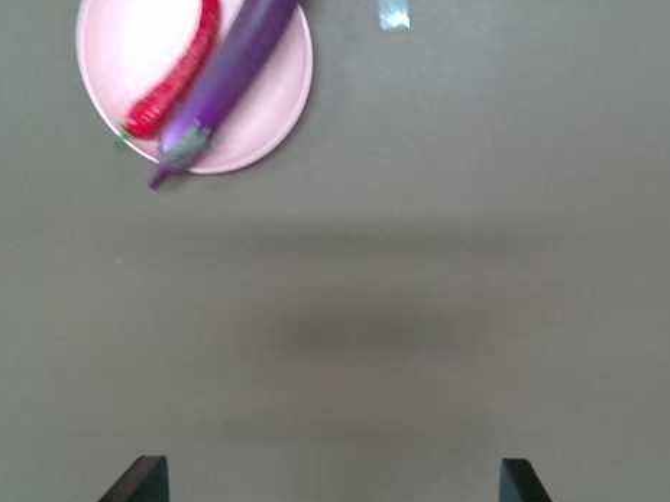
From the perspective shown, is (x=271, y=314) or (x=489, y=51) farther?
(x=271, y=314)

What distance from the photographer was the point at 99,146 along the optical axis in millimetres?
531

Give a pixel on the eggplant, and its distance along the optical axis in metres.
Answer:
(240,41), 0.446 metres

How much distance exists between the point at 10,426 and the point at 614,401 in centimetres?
62.6

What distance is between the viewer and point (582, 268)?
52.1 cm

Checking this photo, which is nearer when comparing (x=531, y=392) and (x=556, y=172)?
(x=556, y=172)

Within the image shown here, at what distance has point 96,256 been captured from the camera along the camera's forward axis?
555 millimetres

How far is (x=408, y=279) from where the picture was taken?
21.10 inches

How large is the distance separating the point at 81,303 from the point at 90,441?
15.3 cm

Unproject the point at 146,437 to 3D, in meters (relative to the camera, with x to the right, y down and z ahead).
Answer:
(-0.195, 0.195, 0.593)

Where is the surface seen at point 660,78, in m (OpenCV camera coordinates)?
(0.288, -0.153, 0.477)

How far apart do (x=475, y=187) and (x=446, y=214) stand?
0.037 metres

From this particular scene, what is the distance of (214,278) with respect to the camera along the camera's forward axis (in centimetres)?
55.1

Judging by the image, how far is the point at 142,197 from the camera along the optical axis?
539mm

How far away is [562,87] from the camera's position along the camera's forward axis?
487mm

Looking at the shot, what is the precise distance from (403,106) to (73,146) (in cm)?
30.6

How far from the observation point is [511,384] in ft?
1.809
